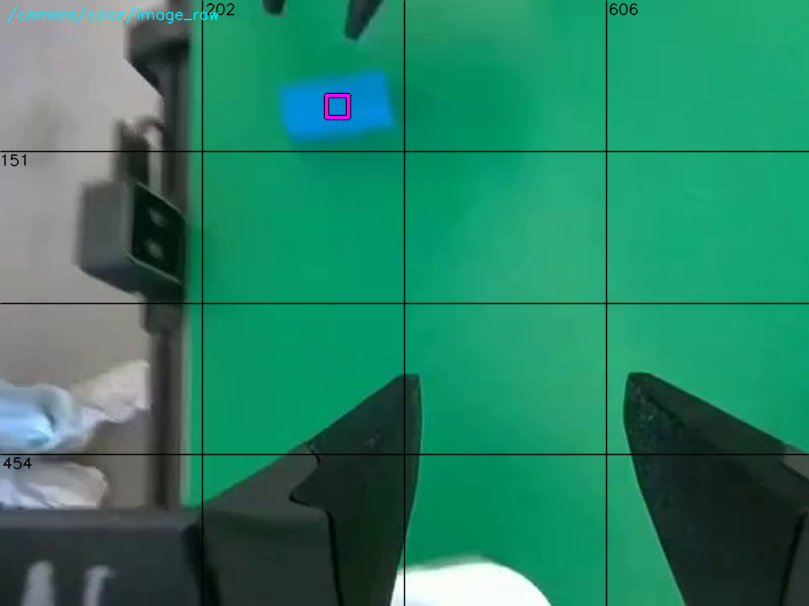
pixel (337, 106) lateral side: left
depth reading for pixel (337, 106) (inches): 12.0
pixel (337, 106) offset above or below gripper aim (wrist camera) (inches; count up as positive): +2.0
